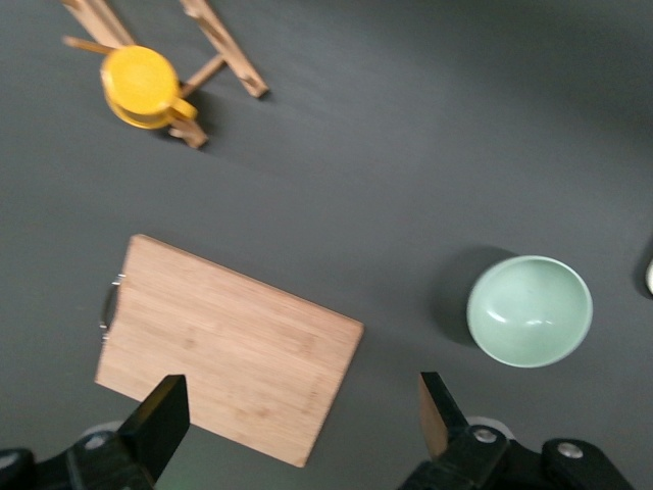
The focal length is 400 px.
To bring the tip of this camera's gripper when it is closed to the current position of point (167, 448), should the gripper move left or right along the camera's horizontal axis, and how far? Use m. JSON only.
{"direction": "left", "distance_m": 0.044}

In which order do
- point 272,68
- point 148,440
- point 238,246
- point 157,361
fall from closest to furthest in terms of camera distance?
point 148,440 → point 272,68 → point 238,246 → point 157,361

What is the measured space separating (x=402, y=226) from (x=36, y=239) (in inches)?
20.16

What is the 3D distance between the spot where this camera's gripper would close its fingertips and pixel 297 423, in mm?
429

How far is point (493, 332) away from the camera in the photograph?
48.7 cm

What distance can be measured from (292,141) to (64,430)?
57.0cm

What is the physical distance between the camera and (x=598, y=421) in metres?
0.517

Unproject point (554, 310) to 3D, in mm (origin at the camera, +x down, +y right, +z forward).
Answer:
(74, 271, 473)

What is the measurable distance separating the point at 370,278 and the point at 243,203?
192 millimetres

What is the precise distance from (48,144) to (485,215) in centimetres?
58.0

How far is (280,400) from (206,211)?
27.7 centimetres

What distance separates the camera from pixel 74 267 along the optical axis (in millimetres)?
558

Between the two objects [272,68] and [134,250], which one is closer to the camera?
[272,68]

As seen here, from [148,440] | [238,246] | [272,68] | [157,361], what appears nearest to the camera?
[148,440]

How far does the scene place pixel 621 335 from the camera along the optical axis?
493 mm

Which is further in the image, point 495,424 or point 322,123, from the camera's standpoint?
point 495,424

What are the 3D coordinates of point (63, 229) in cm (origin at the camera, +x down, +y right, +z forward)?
(-2.8, -37.2, 54.9)

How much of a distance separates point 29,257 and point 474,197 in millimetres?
620

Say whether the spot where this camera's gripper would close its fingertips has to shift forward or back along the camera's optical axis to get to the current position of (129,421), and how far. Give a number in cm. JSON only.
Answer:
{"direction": "back", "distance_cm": 4.7}

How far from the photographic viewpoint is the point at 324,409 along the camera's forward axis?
0.544 m

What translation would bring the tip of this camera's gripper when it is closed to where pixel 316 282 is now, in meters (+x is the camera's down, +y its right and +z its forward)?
(-0.019, -0.006, 0.359)

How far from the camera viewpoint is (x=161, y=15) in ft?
1.574

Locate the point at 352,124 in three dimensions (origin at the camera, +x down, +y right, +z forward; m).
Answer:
(-0.152, 0.028, 0.481)

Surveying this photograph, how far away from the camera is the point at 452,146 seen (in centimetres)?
47.3

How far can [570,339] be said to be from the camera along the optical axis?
45.2 centimetres

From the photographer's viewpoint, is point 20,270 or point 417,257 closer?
point 417,257

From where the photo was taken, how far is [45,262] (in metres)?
0.562
